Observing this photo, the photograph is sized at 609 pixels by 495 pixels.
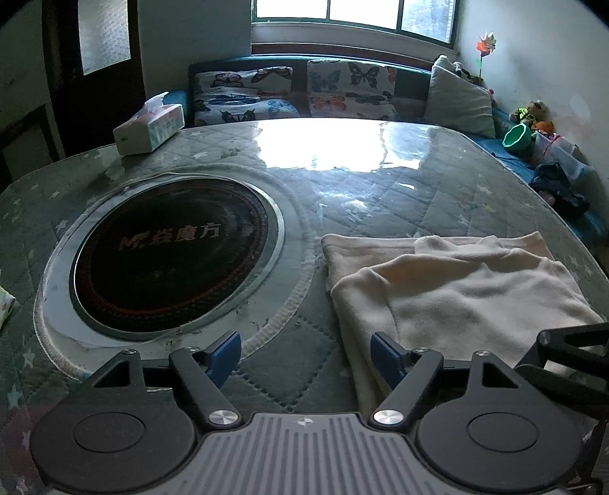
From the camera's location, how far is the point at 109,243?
0.830 ft

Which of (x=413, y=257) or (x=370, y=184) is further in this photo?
(x=370, y=184)

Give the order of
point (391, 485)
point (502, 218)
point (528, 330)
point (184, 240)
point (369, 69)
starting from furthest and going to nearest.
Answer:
1. point (369, 69)
2. point (502, 218)
3. point (184, 240)
4. point (528, 330)
5. point (391, 485)

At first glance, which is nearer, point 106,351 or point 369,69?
point 106,351

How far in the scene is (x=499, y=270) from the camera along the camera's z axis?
0.222 m

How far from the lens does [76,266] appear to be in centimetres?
22.8

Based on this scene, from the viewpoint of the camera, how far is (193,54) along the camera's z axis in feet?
4.463

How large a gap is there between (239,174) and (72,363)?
0.948 feet

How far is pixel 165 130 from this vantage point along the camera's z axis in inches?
16.36

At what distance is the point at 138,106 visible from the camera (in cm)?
157.3

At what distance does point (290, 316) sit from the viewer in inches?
8.05

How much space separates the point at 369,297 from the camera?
0.627ft

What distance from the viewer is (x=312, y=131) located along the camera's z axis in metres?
0.461

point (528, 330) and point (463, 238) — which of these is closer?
point (528, 330)

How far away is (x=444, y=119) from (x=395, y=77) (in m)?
0.466

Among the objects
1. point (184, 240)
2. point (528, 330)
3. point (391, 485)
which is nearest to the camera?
point (391, 485)

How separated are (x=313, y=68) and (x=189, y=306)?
1780 millimetres

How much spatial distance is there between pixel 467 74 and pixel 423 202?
224.6 centimetres

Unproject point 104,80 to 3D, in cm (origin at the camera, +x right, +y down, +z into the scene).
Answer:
(-154.9, -144.0, 138.9)

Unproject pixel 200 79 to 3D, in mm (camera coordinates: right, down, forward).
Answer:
(-646, -1151, 1359)

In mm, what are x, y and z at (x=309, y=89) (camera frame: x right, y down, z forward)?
(24, -1114, 1519)

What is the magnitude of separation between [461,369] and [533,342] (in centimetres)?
14.1

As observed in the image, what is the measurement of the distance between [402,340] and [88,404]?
16.8 centimetres
